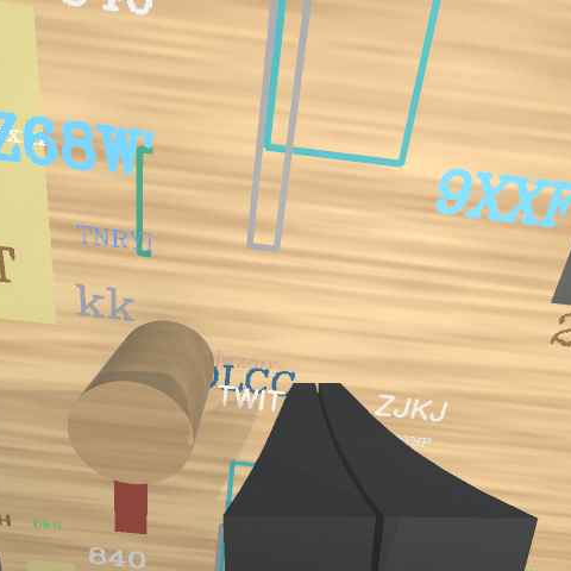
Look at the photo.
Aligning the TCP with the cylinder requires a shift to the left.
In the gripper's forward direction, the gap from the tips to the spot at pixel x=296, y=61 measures three centimetres.
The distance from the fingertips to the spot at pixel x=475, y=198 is seven centimetres.
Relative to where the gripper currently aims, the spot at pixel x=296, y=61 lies zero centimetres to the left and seven centimetres up.
